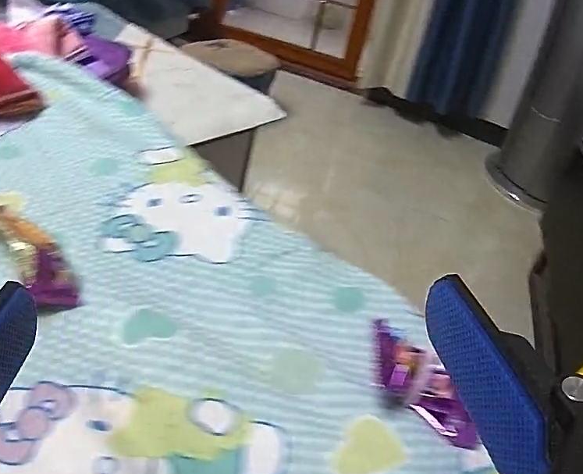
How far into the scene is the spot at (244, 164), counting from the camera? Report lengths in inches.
34.3 inches or so.

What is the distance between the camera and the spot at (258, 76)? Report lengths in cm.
The depth is 147.4 centimetres.

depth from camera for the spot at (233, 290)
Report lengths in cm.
25.9 centimetres, roughly.

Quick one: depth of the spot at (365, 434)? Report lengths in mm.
I'd say 205 millimetres.

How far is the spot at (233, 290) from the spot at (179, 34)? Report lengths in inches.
approx 80.8 inches

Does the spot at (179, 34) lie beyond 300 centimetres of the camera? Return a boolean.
false

